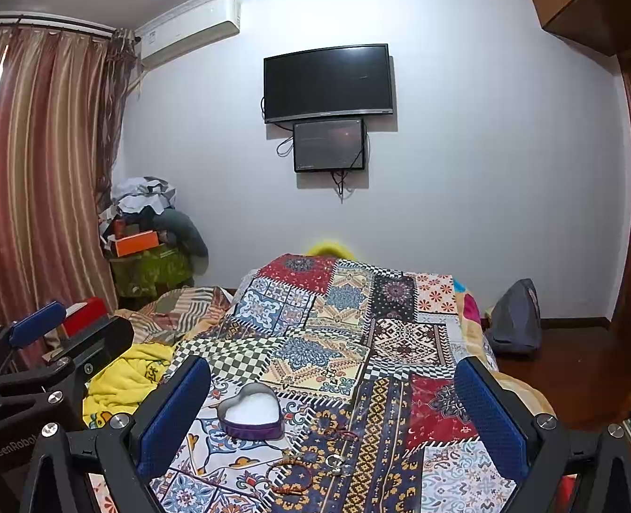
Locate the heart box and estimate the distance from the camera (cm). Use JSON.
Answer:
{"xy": [251, 412], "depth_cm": 39.0}

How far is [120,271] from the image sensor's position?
5.308ft

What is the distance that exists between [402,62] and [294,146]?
806 millimetres

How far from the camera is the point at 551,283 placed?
55.29 inches

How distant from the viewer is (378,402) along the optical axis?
0.405 metres

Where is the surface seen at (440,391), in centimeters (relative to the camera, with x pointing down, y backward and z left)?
(22.0, -41.0, -20.5)

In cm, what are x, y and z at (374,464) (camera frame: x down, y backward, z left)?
(27.7, -31.0, -7.7)

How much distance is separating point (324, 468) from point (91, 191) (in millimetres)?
2197

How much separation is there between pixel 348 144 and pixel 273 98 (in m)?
0.529

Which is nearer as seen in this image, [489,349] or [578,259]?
[489,349]

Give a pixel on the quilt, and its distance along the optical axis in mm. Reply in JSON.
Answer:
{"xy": [433, 344], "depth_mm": 691}

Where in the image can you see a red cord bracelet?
(290, 475)

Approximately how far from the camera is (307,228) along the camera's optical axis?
174.1 centimetres

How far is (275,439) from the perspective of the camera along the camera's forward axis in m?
0.359

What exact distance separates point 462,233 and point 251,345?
1386 mm

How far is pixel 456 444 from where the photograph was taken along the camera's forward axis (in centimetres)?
27.3

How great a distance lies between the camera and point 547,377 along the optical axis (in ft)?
3.501

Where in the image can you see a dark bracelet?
[341,433]

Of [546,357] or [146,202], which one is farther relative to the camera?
[146,202]

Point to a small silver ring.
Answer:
(334, 462)

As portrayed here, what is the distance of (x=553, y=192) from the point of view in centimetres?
126.7

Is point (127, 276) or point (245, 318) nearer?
point (245, 318)
